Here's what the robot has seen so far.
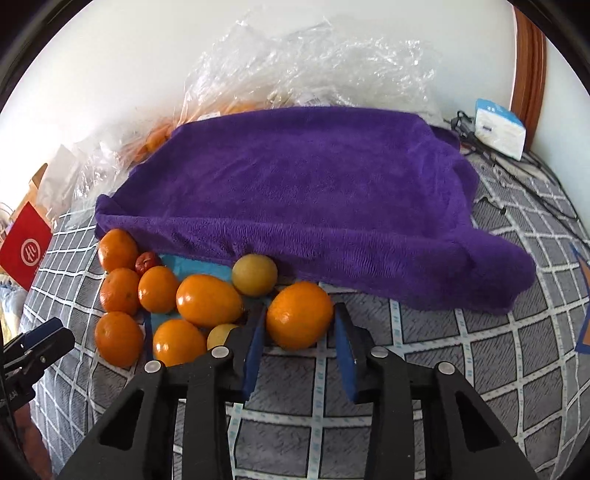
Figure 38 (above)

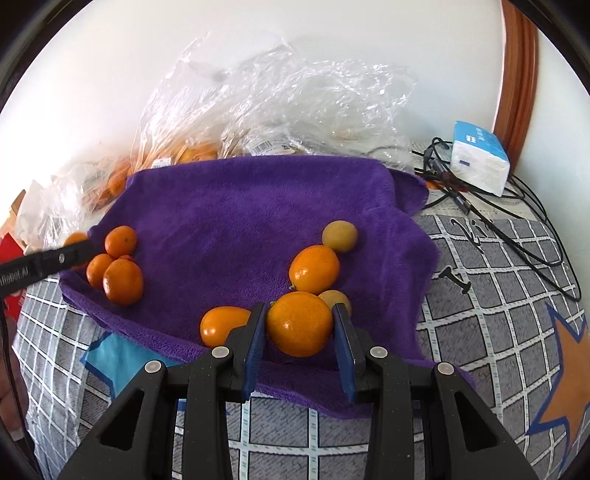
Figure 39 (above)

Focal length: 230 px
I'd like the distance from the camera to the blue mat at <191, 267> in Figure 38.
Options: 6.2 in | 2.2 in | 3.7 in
6.2 in

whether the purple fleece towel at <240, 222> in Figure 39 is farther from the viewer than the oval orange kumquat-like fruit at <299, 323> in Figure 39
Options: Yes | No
Yes

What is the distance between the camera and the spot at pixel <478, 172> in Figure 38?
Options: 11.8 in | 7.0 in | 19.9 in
7.0 in

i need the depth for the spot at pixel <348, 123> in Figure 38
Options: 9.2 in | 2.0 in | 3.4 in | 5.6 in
9.2 in

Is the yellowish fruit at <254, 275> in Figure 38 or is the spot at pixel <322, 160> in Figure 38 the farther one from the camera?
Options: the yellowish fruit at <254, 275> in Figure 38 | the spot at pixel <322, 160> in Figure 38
the spot at pixel <322, 160> in Figure 38

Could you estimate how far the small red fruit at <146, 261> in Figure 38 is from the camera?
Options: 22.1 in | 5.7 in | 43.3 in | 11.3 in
5.7 in

